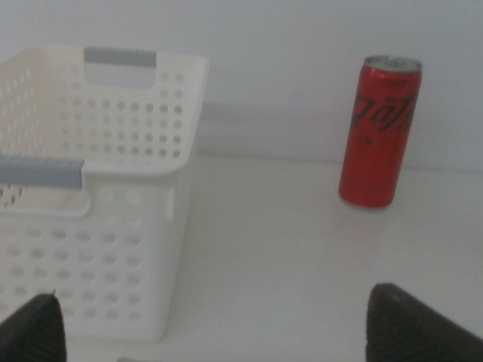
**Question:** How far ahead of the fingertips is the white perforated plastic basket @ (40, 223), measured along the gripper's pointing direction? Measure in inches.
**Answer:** 6.4 inches forward.

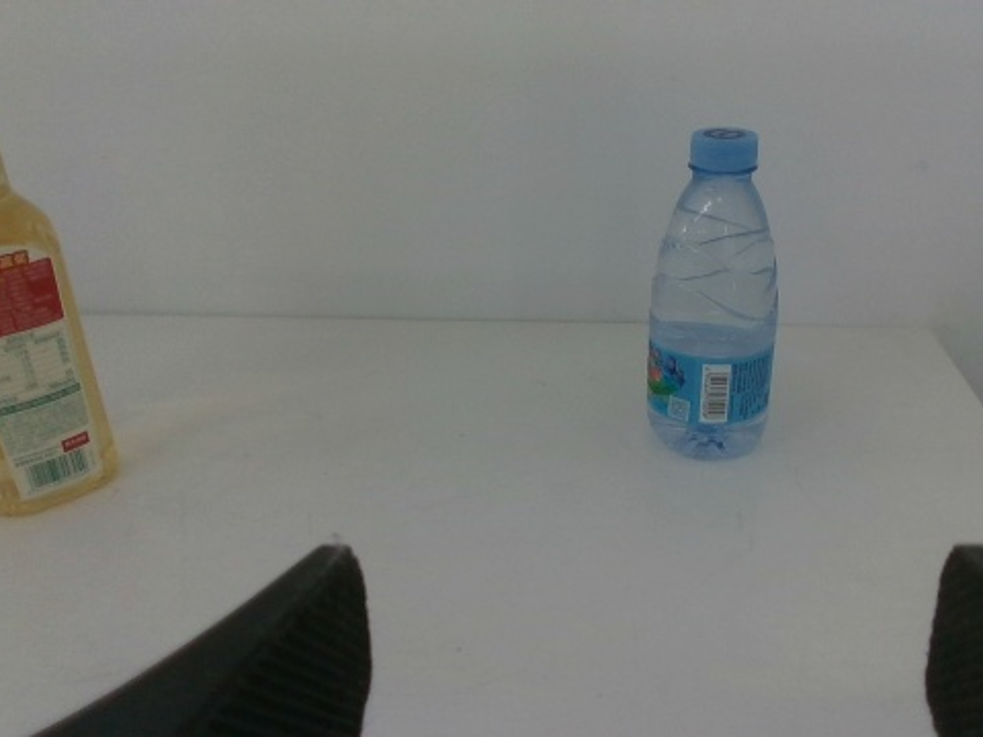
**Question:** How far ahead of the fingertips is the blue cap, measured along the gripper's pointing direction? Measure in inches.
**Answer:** 13.1 inches forward.

